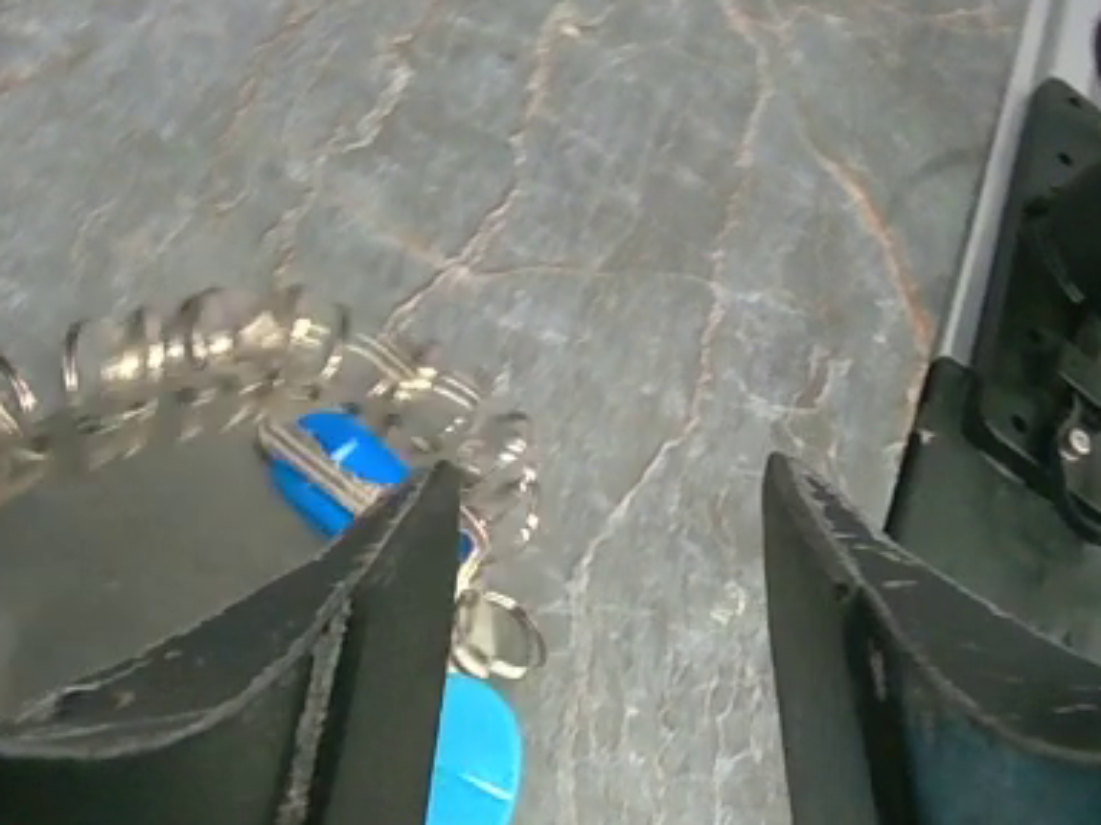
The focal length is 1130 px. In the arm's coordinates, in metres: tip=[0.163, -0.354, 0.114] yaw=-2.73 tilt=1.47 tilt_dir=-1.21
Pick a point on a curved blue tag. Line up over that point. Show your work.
Curved blue tag: at (481, 740)
Going straight down, the gripper lands at: (383, 691)
Error right in the image ≈ 0.019 m
Error up in the image ≈ -0.009 m
Image right, in the arm's axes = (cos(yaw), sin(yaw)) = (cos(-2.73), sin(-2.73)) = (-0.916, -0.400)
Image up, in the arm's axes = (-sin(yaw), cos(yaw)) = (0.400, -0.916)
Move = error right × image right + error up × image up = 0.019 × (-0.916, -0.400) + (-0.009) × (0.400, -0.916) = (-0.021, 0.001) m
Goal = tip + move = (0.163, -0.354) + (-0.021, 0.001) = (0.142, -0.353) m
Length of the move = √((-0.021)² + 0.001²) = 0.021 m
Already lined up (within 0.02 m)? 0.021 ≥ 0.02, so no
